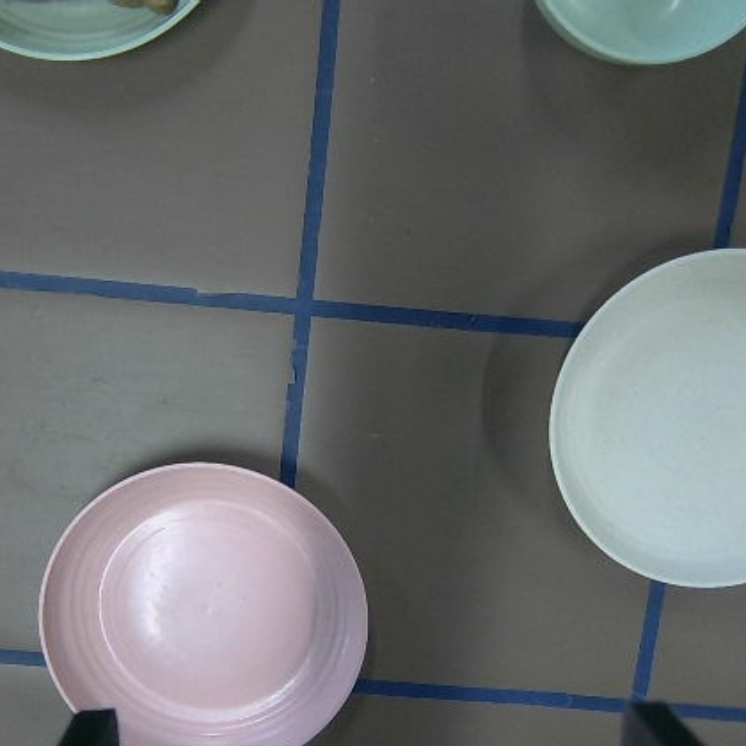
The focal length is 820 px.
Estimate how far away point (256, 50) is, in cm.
46.8
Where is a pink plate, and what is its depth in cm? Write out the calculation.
Position in the image: (203, 604)
Opposite edges: (90, 504), (317, 732)
Span in pixels = sqrt((317 - 90)**2 + (732 - 504)**2) = 322 px
True span ~ 20.0 cm
Depth = focal length * true span / span in pixels = 820 * 20.0 / 322 = 50.9 cm
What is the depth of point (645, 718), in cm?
13.8
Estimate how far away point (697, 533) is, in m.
0.51
